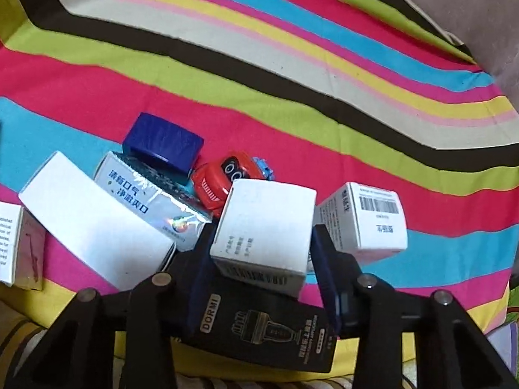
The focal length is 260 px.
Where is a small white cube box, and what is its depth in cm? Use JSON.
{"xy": [266, 233], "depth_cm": 10.2}
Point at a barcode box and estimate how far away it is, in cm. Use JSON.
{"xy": [369, 220], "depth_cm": 13.0}
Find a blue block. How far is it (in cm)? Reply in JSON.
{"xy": [163, 143], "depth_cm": 15.8}
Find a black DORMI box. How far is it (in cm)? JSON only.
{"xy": [262, 327], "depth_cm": 10.8}
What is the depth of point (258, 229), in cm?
10.3
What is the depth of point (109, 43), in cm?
21.5
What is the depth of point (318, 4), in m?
0.437
